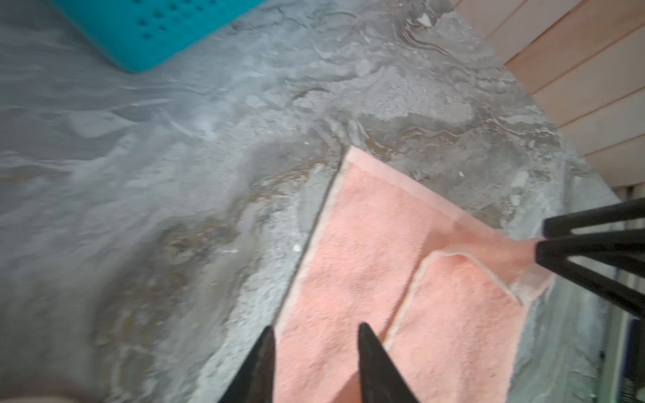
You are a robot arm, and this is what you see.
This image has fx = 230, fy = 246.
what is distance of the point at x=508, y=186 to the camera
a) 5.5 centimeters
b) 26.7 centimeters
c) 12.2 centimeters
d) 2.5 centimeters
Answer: b
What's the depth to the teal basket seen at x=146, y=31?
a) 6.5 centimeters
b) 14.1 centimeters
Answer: b
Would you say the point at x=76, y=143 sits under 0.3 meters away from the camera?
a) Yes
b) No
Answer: a
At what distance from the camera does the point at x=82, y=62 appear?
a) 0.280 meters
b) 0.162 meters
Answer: b
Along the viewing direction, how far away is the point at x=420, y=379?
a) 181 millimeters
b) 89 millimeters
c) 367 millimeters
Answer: a
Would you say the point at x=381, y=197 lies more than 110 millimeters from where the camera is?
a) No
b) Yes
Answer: b
